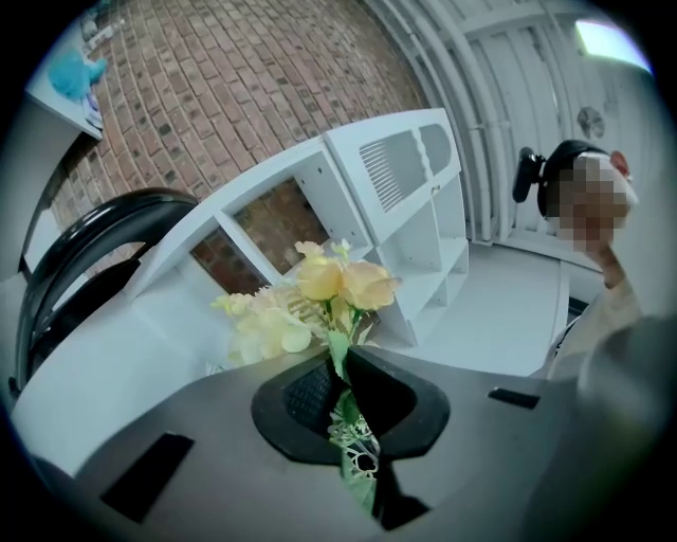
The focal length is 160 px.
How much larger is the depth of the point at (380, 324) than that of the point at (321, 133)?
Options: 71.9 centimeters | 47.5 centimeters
47.5 centimeters
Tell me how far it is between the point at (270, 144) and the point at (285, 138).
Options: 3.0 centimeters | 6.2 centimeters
6.2 centimeters
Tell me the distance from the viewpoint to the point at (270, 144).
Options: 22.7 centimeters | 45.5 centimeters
45.5 centimeters
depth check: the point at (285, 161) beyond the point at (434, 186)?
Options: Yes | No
No
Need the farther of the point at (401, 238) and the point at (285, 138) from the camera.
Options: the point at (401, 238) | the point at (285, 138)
the point at (401, 238)
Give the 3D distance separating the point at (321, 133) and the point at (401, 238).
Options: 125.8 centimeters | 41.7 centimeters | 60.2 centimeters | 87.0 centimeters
60.2 centimeters
